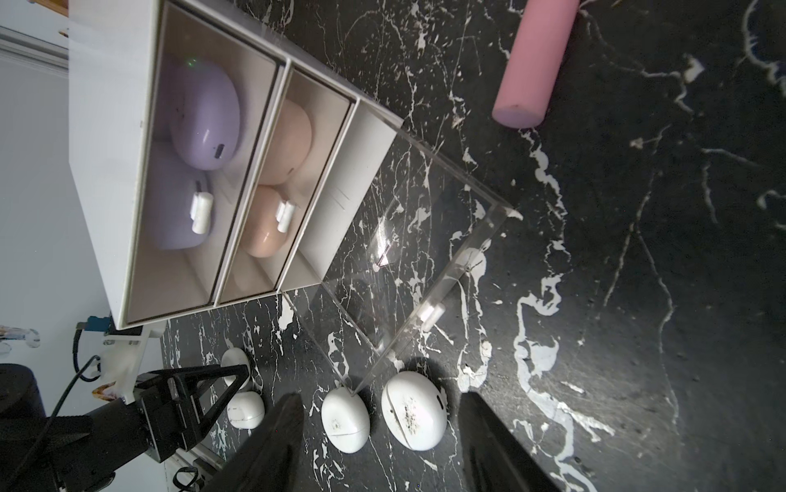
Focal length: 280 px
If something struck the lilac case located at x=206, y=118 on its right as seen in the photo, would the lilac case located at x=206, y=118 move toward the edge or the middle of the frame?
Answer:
the edge
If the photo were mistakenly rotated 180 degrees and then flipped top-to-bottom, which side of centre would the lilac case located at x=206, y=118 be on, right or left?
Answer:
right
